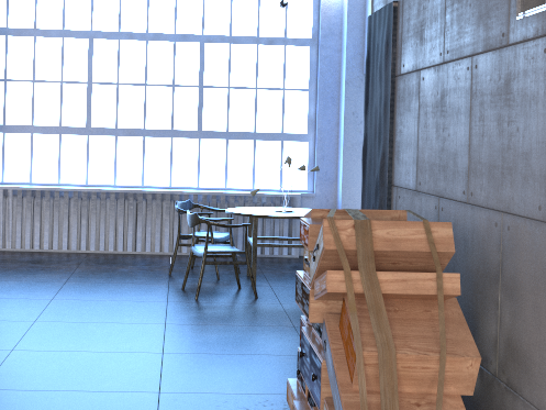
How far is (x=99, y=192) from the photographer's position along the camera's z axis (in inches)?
518

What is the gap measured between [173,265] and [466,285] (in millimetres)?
6923

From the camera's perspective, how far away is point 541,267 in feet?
12.1

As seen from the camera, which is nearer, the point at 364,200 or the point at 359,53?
the point at 364,200

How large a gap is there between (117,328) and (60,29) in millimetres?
6253

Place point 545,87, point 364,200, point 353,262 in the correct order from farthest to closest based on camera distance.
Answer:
point 364,200 → point 353,262 → point 545,87

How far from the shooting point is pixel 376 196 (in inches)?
256

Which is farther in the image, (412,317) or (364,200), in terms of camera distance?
(364,200)

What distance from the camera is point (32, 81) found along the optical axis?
515 inches

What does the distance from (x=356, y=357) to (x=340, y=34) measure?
10.1 metres

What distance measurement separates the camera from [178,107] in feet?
43.6

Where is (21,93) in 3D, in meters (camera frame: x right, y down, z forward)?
(-3.43, -1.51, 13.08)

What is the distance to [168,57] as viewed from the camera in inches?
521

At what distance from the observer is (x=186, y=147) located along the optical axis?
13345 mm

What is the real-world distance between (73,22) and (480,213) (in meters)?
9.73

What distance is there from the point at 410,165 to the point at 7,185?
27.8ft

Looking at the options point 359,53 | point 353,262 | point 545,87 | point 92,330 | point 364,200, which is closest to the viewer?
point 545,87

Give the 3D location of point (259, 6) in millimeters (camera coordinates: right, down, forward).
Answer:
(-183, -2743, 13289)

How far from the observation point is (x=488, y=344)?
429 centimetres

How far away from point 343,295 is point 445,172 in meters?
1.42

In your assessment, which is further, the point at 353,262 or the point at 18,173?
the point at 18,173

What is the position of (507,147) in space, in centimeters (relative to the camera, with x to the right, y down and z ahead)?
(97, -24, 408)

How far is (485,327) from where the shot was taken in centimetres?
434
